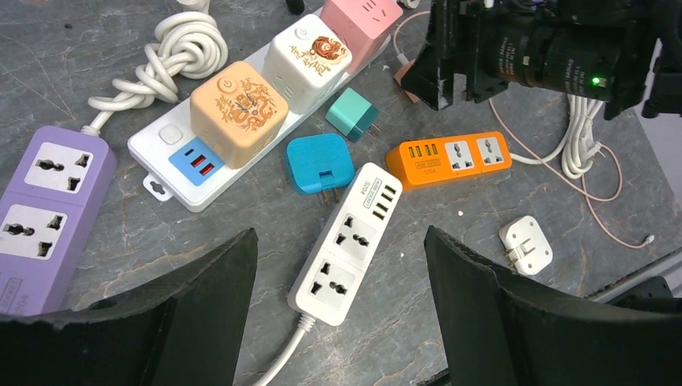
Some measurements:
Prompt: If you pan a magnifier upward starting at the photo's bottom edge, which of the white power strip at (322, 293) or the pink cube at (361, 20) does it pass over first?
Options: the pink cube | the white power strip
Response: the white power strip

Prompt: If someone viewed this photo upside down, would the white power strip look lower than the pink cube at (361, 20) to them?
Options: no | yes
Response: no

